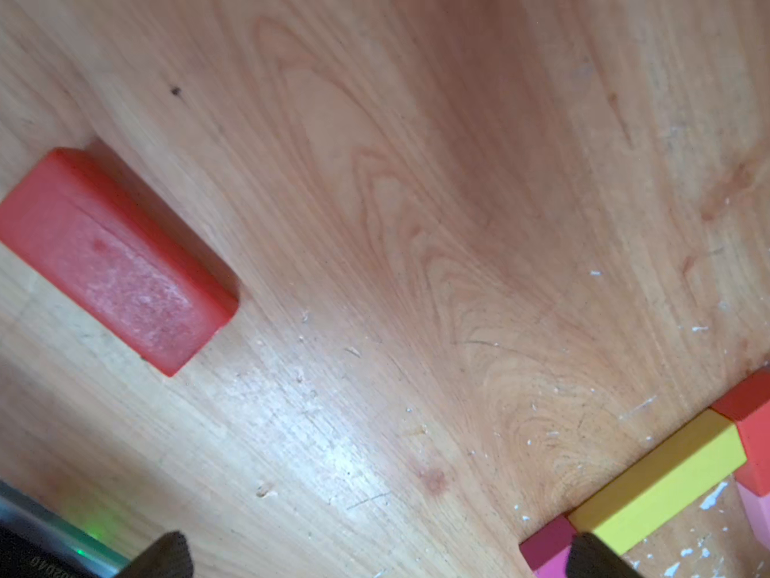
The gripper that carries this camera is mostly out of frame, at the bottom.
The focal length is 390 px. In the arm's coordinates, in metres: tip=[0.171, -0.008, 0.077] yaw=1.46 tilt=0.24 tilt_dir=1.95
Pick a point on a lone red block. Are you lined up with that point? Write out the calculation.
Lone red block: pixel (110, 262)
Spot straight below the gripper: (342, 409)
Offset right in the image ≈ -0.066 m
Offset up in the image ≈ 0.060 m
Image right, in the arm's axes = (cos(yaw), sin(yaw)) = (cos(1.46), sin(1.46)) = (0.111, 0.994)
Image up, in the arm's axes = (-sin(yaw), cos(yaw)) = (-0.994, 0.111)
Move = offset right × image right + offset up × image up = -0.066 × (0.111, 0.994) + 0.060 × (-0.994, 0.111) = (-0.067, -0.059) m
Goal = tip + move = (0.171, -0.008) + (-0.067, -0.059) = (0.104, -0.067) m
Distance to move = √((-0.067)² + (-0.059)²) = 0.089 m
Lined up (within 0.02 m)? 0.089 ≥ 0.02, so no
